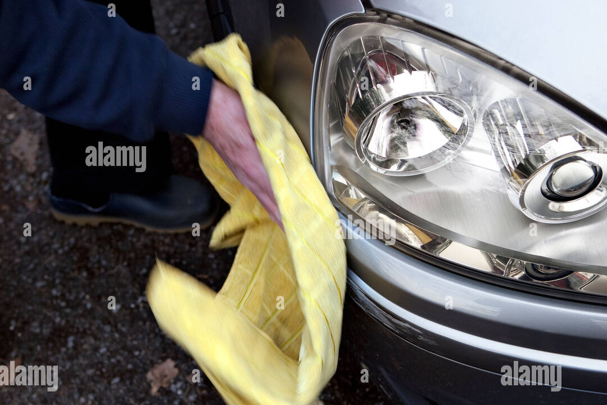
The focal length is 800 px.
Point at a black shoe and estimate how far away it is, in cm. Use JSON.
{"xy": [146, 207], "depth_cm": 136.7}
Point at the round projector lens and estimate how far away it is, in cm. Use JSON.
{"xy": [413, 134], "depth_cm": 82.0}
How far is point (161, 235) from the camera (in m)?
1.40
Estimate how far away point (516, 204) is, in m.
0.80
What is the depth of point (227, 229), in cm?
103.5
